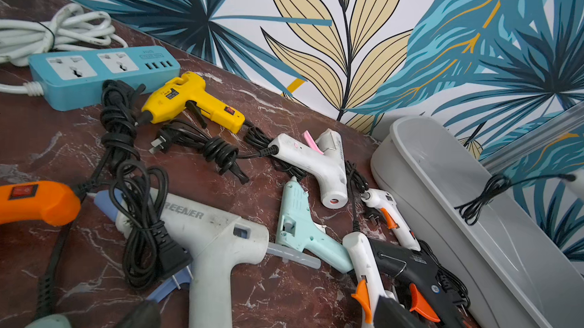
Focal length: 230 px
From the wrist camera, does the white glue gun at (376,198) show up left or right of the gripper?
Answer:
Right.
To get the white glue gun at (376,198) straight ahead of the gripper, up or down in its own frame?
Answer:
Down.
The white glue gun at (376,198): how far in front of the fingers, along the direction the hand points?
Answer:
10.1 in.
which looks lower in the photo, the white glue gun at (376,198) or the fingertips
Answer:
The fingertips.
